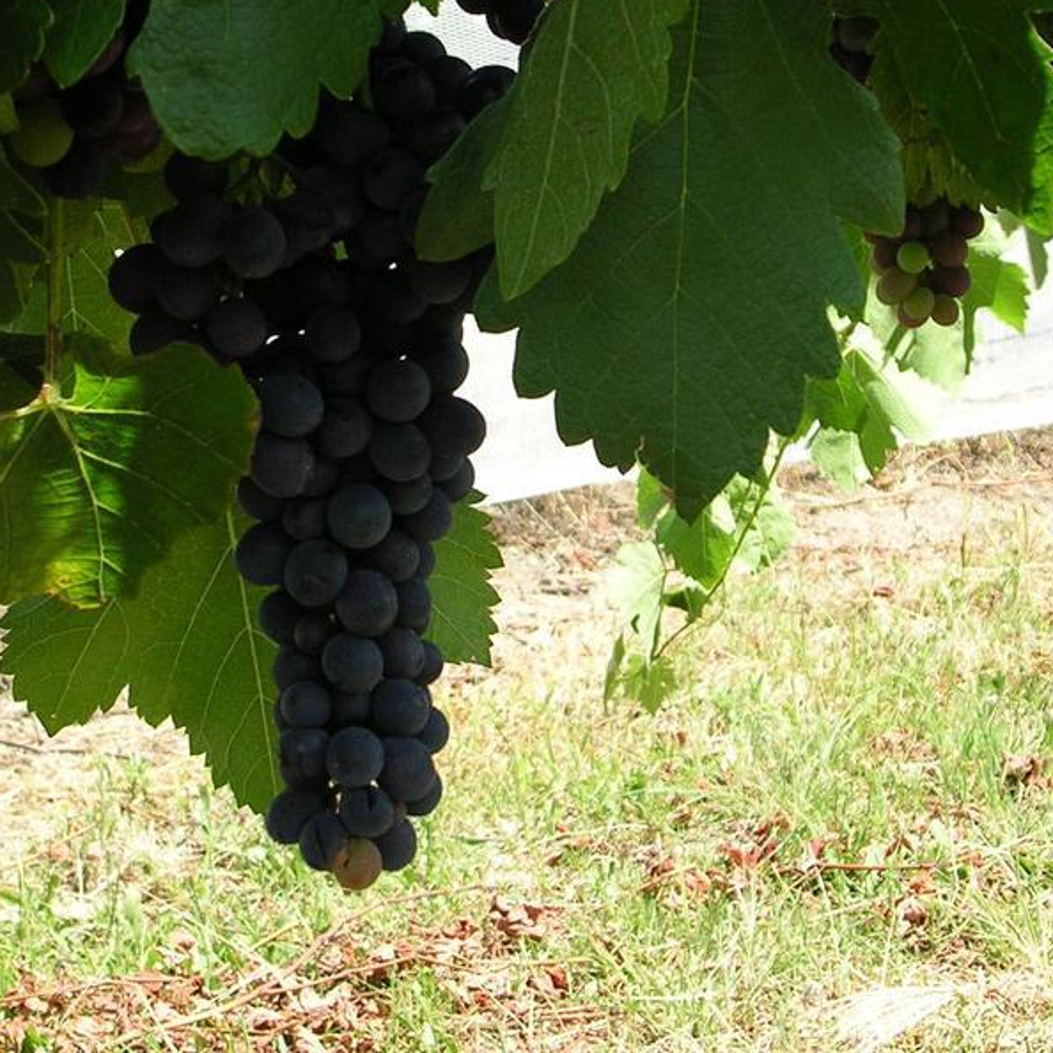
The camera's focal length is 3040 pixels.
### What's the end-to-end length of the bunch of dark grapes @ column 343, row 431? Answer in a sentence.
It comes to about 8.2 inches.

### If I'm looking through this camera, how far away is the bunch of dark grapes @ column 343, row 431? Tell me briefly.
Somewhere near 29.6 inches.

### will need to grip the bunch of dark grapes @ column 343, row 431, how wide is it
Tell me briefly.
Approximately 3.4 inches.

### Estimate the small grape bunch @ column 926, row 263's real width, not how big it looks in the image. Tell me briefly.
roughly 1.7 inches

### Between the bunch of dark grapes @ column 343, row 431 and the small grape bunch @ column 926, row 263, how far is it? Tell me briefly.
Roughly 11.1 inches in a straight line.

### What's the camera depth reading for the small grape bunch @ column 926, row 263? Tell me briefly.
About 38.0 inches.

